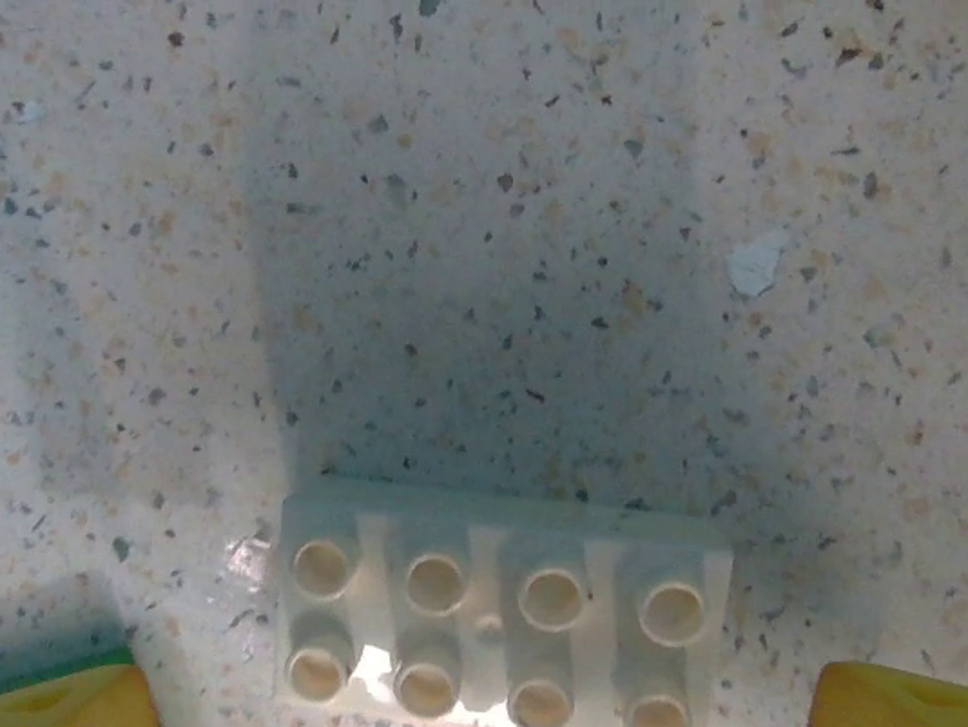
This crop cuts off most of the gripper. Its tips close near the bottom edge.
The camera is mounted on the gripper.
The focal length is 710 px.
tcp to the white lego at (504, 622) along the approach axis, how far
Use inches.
Still 0.4 in.
